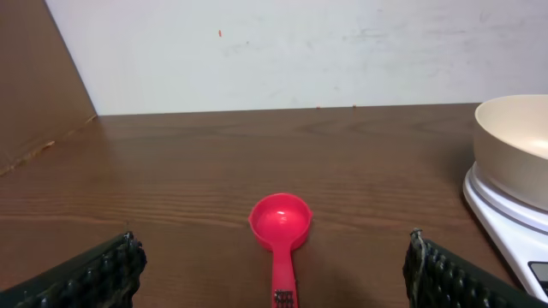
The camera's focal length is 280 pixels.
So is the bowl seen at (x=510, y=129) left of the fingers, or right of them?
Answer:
right
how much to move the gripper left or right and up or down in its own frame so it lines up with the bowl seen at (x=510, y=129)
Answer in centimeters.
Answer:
right: 28.4 and down: 4.8
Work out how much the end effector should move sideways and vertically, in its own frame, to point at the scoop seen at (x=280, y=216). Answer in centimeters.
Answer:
right: 0.5 and down: 12.9
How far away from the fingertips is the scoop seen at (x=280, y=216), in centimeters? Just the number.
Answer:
22.1
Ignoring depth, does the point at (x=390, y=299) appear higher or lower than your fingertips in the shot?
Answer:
lower
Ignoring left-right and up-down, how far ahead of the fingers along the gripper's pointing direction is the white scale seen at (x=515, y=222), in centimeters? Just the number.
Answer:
14.1
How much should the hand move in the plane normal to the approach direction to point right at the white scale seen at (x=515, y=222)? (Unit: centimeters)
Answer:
right: 23.2 and down: 10.5
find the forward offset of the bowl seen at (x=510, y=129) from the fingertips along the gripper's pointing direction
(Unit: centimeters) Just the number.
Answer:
24.2
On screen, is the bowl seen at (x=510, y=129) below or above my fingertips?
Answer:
above
